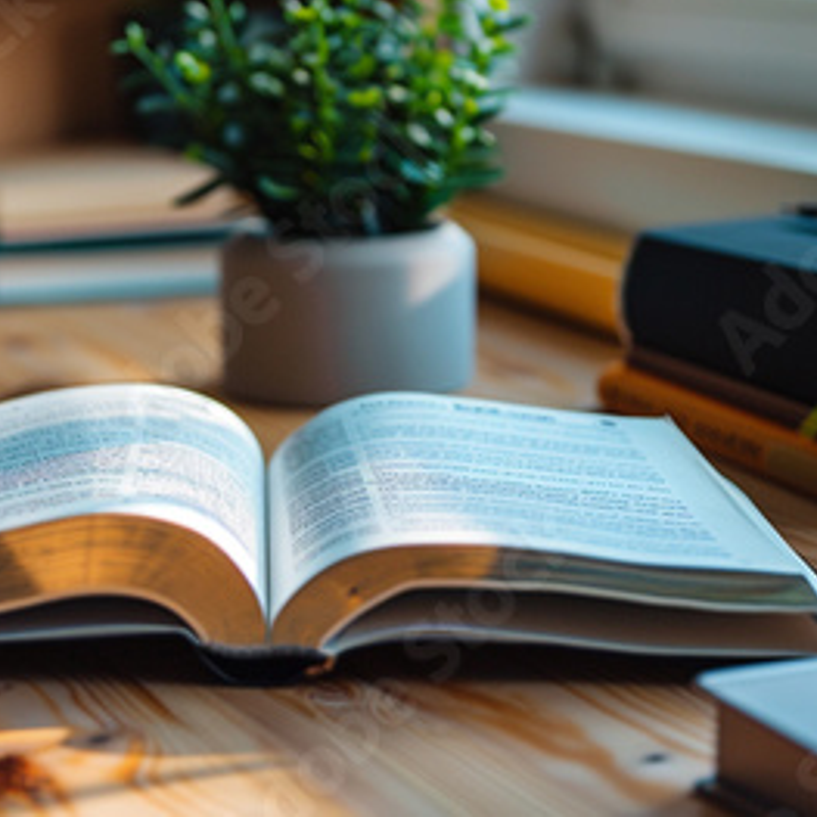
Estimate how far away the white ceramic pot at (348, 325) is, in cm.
122.8
